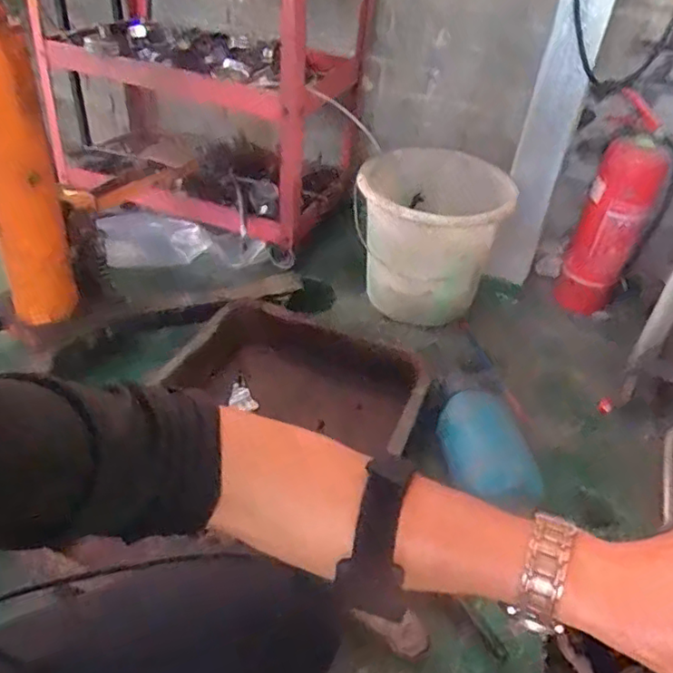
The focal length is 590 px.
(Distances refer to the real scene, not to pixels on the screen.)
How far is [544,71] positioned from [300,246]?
24.80 inches

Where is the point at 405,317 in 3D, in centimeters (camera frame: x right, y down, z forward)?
(15.5, -4.3, 132.2)

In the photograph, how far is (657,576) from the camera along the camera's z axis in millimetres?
267

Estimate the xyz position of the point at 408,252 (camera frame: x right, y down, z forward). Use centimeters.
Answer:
(14.5, -16.9, 118.5)

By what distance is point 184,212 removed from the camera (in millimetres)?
1422

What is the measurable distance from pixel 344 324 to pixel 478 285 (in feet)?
1.031

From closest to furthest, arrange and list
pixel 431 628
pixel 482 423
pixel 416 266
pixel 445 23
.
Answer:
1. pixel 431 628
2. pixel 482 423
3. pixel 416 266
4. pixel 445 23

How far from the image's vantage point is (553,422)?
1.194m

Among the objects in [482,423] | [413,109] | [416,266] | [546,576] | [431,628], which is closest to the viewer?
[546,576]

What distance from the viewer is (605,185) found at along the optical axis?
124.6 cm

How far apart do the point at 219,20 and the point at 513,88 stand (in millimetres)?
829

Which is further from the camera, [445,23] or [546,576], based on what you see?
[445,23]

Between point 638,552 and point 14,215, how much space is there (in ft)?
3.750

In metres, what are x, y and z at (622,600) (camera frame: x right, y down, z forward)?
(0.129, 0.119, 0.268)

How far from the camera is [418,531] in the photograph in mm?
306

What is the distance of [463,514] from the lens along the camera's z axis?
31.4 centimetres

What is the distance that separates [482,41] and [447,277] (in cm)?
58.4

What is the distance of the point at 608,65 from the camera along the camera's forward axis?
1289 mm

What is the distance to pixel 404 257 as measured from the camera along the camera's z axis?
1197 mm

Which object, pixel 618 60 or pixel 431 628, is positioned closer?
pixel 431 628

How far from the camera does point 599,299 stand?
1378 millimetres

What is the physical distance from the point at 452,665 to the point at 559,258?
3.304ft

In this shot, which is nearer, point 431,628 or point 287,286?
point 431,628
